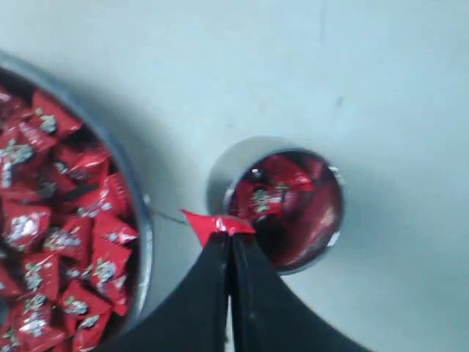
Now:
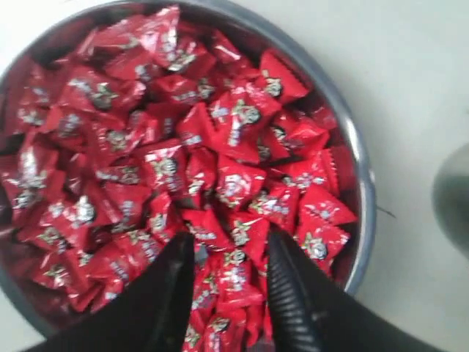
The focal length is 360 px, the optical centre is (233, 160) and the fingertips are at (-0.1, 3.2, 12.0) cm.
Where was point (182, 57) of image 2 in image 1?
out of view
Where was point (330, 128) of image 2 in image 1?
[107, 156]
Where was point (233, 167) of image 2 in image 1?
[18, 209]
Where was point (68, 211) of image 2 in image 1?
out of view
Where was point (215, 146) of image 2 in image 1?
out of view
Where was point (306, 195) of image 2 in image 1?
[96, 222]
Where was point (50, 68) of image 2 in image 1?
out of view
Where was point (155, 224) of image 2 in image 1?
out of view
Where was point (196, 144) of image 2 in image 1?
out of view
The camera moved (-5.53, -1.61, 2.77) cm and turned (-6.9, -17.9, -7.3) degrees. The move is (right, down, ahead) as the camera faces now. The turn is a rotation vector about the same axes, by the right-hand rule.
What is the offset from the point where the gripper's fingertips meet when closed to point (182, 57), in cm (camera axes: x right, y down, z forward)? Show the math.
Match in image 1: out of view, so can't triangulate
Estimated depth ~ 18.4 cm
Right of the camera = (x - centre x) * depth / focal length = (182 - 233) * 18.4 / 360 = -2.6 cm
Down from the camera = (y - centre y) * depth / focal length = (57 - 160) * 18.4 / 360 = -5.3 cm
From the fingertips = (right, down, depth) - fingertips = (-2.6, -5.3, 18.4) - (-0.1, 3.2, 12.0) = (-2.5, -8.5, 6.4) cm
Between the fingers? no
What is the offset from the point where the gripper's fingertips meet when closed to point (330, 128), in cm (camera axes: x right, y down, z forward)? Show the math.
Match in image 1: (107, 156)
Lens distortion: small
Without the rotation = (107, 156) rotated by (6.9, 17.9, 7.3) degrees = (228, 105)
Shift in x = 228 - 330 = -102 px
Pixels from centre = 228 - 233 = -5 px
Depth = (focal length * move right - pixels from centre * move ahead) / shift = (360 * (-5.53) - (-5) * 2.77) / (-102) = (-1990.8 - (-13.85)) / (-102) = -1976.95 / (-102) = 19.4 cm
Right of the camera = (x - centre x) * depth / focal length = (330 - 233) * 19.4 / 360 = 5.2 cm
Down from the camera = (y - centre y) * depth / focal length = (128 - 160) * 19.4 / 360 = -1.7 cm
From the fingertips = (right, down, depth) - fingertips = (5.2, -1.7, 19.4) - (-0.1, 3.2, 12.0) = (5.3, -4.9, 7.4) cm
Between the fingers? no
